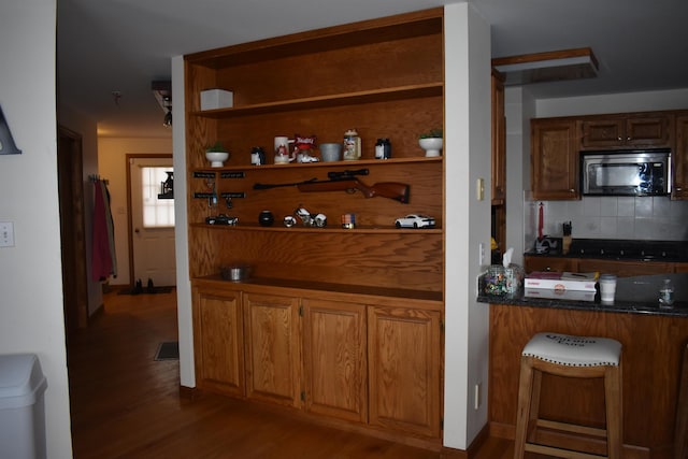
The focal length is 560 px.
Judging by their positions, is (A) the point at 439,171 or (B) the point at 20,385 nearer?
(B) the point at 20,385

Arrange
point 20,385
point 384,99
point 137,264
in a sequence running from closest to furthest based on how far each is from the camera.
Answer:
point 20,385
point 384,99
point 137,264

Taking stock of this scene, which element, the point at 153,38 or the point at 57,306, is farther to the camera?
the point at 153,38

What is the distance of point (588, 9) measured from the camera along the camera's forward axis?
286 cm

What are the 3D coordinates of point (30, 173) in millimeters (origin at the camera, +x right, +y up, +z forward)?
(-1367, 244, 2447)

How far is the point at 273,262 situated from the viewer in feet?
12.6

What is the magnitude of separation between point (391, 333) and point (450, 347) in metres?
0.34

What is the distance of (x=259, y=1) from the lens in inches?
107

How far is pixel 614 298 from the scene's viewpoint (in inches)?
112

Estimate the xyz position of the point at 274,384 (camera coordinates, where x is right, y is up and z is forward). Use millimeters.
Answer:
(-430, -961, 3480)

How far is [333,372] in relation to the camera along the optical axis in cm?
326

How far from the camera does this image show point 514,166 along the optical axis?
16.1 feet

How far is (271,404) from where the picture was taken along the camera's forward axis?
3510 millimetres

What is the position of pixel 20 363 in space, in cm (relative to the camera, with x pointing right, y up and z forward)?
(-134, -56, 232)

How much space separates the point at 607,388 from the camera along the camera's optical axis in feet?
7.94

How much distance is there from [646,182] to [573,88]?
1033 millimetres

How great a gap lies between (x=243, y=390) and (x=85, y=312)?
10.1 ft

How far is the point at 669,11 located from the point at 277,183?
245 cm

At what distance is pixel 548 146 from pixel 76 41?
13.0 feet

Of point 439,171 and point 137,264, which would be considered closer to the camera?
point 439,171

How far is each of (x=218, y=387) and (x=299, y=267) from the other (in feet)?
3.15

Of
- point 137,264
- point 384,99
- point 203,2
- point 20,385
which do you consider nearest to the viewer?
point 20,385

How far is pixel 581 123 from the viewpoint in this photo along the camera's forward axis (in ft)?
16.7
